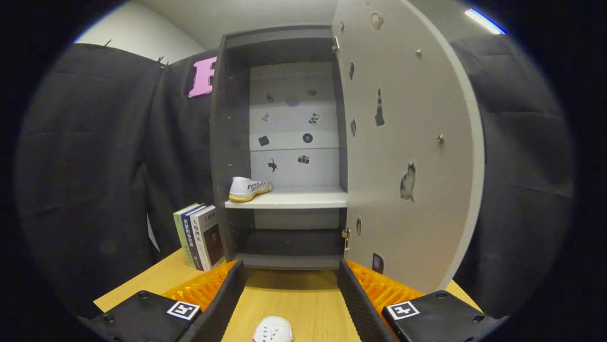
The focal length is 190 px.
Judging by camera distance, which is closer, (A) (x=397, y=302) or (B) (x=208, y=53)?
(A) (x=397, y=302)

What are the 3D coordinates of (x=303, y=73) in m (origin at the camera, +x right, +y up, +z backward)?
(0.003, 0.469, -0.707)

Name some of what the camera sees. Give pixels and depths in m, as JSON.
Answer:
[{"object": "table", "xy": [320, 309], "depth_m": 0.370}, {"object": "open shoe cabinet", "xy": [282, 144], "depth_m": 0.731}]

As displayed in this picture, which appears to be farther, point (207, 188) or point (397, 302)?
point (207, 188)

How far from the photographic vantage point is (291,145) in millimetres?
730

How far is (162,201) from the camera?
83.8 cm

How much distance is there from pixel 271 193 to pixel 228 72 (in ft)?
1.535

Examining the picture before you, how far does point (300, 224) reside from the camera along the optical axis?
739 millimetres

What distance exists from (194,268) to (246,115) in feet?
2.265

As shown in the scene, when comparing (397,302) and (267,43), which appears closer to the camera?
(397,302)

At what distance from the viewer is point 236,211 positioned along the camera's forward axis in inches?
21.79

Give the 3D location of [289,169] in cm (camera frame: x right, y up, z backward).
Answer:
(-5.5, 0.7, -73.7)

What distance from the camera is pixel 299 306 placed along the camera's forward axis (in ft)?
1.261

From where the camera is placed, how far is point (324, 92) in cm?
71.2

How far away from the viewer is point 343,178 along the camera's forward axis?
0.623 meters

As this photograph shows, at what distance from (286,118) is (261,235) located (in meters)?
0.510

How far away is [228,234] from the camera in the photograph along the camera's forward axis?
47.1 centimetres

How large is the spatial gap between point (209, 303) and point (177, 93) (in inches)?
46.67
